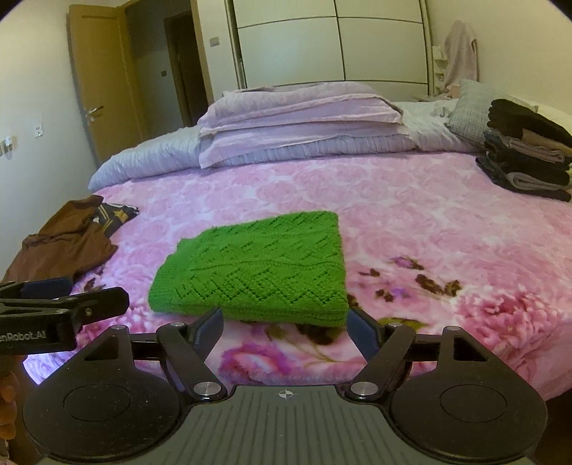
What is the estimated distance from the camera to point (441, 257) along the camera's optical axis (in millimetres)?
401

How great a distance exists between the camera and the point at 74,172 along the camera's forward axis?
1.532 m

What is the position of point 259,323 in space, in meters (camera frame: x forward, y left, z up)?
(0.345, 0.038, -0.104)

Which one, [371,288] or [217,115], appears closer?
[371,288]

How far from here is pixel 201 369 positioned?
65 millimetres

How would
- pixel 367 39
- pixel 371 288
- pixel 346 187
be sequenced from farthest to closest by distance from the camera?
1. pixel 367 39
2. pixel 346 187
3. pixel 371 288

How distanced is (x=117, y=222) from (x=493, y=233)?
3.171ft

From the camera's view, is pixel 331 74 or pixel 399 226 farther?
pixel 331 74

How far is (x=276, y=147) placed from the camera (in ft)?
2.985

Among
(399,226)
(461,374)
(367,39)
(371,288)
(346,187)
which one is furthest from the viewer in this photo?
(367,39)

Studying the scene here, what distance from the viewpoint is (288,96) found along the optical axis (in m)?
0.852

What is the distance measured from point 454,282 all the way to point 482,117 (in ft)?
2.886

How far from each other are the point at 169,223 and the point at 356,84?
0.819 meters

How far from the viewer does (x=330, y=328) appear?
322mm

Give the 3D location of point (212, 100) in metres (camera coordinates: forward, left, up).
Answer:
(2.026, 0.671, 1.294)

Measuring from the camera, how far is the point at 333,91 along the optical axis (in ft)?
2.753

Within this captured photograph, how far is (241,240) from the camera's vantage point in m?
0.421

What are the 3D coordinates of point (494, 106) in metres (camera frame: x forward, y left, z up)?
(0.596, -0.700, 0.475)

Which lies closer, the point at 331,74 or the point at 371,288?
the point at 371,288

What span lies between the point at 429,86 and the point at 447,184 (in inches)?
73.57

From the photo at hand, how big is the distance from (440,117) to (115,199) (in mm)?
1414

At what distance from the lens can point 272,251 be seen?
1.261 feet

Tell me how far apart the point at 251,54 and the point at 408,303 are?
228.8 centimetres
